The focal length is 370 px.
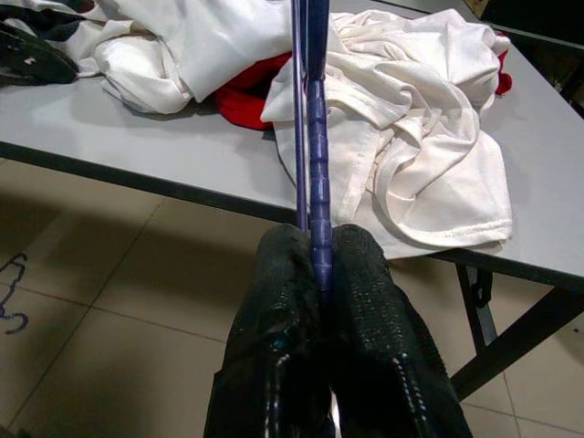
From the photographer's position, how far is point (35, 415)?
0.78 meters

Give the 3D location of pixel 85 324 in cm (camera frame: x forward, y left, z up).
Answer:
(91.8, 52.0, -27.4)

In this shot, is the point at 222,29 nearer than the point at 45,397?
Yes

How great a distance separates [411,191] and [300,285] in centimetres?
21.5

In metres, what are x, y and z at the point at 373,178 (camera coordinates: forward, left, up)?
(0.261, -0.056, 0.025)

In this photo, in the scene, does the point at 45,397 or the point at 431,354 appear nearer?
the point at 431,354

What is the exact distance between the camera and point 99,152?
0.28 meters

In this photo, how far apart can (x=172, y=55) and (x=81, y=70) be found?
0.10 metres

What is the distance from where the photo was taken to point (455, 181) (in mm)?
270

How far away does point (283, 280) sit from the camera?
67mm

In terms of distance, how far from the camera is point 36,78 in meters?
0.32

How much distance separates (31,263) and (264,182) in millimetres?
1018

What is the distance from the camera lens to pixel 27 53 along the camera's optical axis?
0.992 feet

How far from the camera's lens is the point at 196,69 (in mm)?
305

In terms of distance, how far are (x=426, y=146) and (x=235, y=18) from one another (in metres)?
0.18

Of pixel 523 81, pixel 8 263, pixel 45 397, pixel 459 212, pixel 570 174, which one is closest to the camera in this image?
pixel 459 212

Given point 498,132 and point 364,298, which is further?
point 498,132

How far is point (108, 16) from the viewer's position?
0.36 metres

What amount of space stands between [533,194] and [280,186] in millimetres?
245

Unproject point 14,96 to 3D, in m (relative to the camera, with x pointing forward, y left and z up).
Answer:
(0.303, 0.230, 0.097)

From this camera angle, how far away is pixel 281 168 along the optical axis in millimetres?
302

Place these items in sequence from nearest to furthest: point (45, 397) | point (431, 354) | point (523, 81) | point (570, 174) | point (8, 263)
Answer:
point (431, 354) → point (570, 174) → point (523, 81) → point (45, 397) → point (8, 263)
